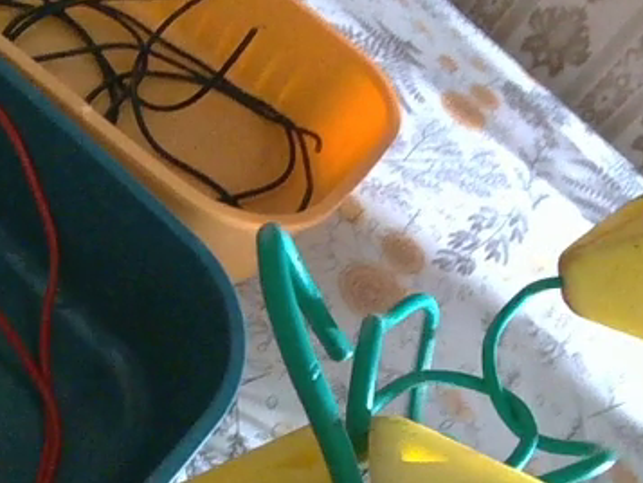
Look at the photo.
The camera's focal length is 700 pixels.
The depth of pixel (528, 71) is 671 millimeters.
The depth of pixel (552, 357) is 394 millimeters.
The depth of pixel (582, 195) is 524 millimeters.
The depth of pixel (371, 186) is 411 millimeters.
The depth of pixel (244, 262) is 289 millimeters.
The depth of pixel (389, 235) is 392 millimeters.
